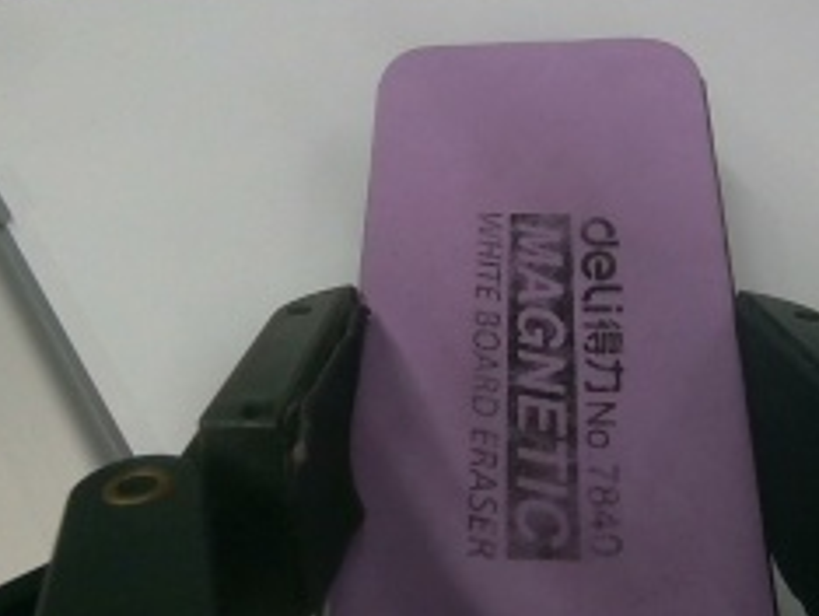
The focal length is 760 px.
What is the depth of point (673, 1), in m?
0.161
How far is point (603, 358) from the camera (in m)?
0.084
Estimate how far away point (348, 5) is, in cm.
16.7
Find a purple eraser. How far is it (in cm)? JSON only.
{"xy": [554, 596], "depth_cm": 7.6}
